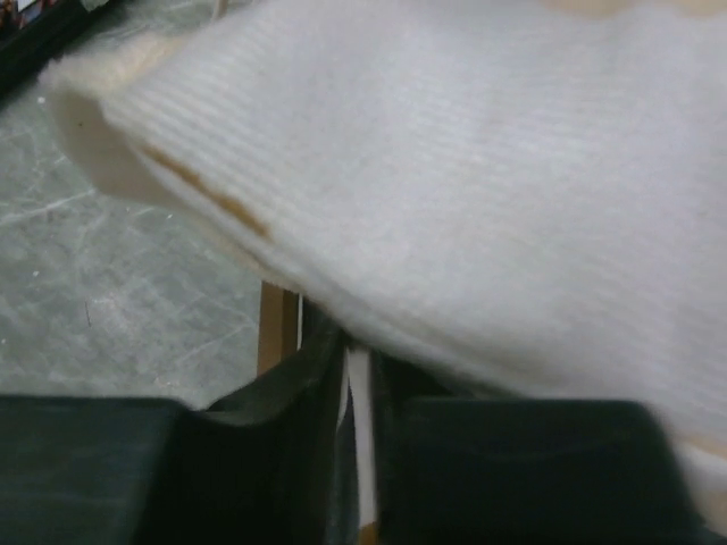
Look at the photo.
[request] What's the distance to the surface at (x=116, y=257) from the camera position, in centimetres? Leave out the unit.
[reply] 28.7
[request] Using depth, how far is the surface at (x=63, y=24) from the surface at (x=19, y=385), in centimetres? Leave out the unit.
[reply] 25.7
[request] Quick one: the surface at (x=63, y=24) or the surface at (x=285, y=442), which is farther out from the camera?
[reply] surface at (x=63, y=24)
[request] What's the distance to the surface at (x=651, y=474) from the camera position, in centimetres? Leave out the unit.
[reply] 3.0
